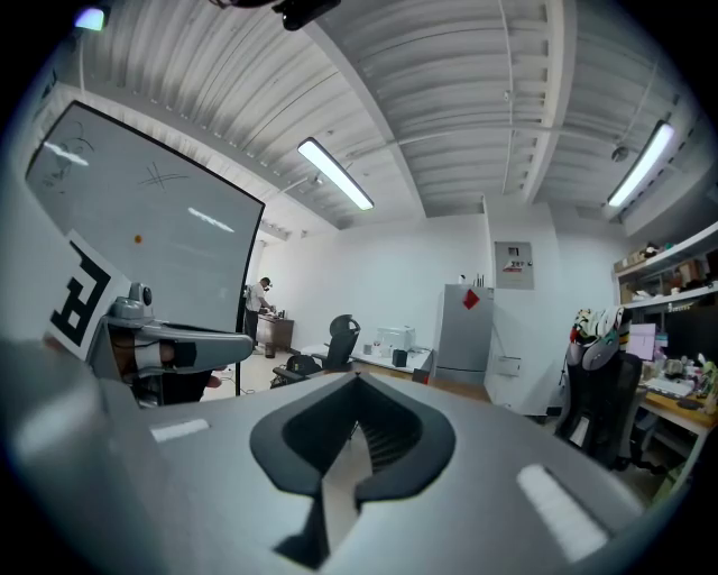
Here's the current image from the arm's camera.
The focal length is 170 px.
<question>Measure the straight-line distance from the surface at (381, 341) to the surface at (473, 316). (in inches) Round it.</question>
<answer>37 in</answer>
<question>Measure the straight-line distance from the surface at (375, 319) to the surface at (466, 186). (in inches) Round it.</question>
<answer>92 in</answer>
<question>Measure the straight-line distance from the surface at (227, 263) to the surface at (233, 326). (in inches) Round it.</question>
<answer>13 in</answer>
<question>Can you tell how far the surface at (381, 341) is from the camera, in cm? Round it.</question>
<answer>160 cm</answer>
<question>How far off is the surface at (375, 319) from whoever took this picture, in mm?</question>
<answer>2575 mm</answer>
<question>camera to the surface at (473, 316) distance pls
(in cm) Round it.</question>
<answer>149 cm</answer>
